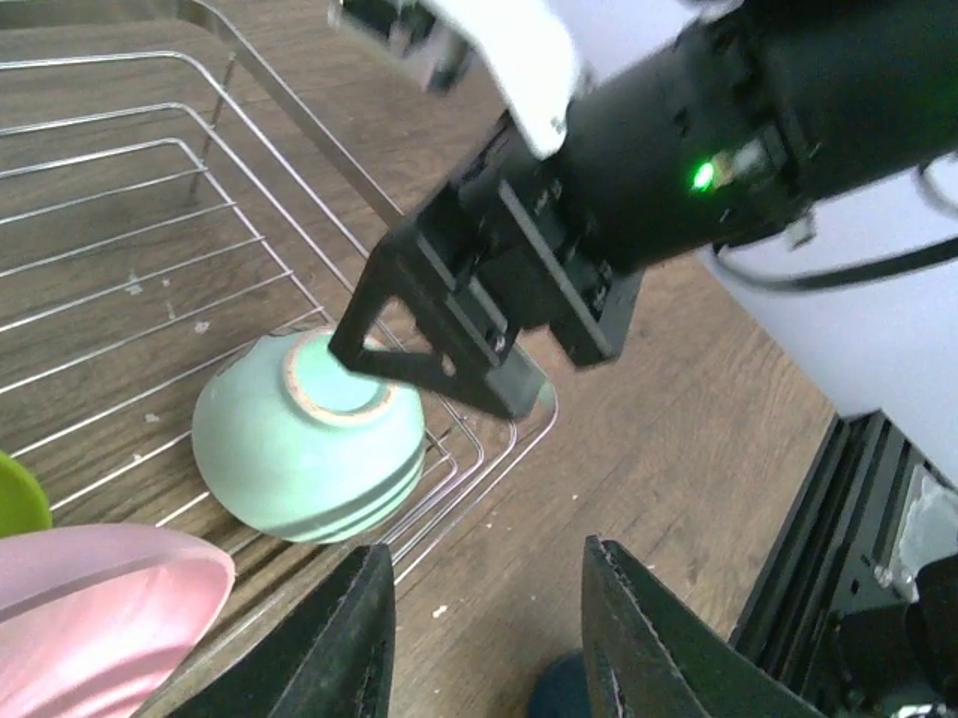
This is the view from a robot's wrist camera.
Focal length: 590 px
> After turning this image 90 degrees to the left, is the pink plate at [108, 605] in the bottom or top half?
bottom
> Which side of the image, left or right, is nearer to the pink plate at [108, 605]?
left
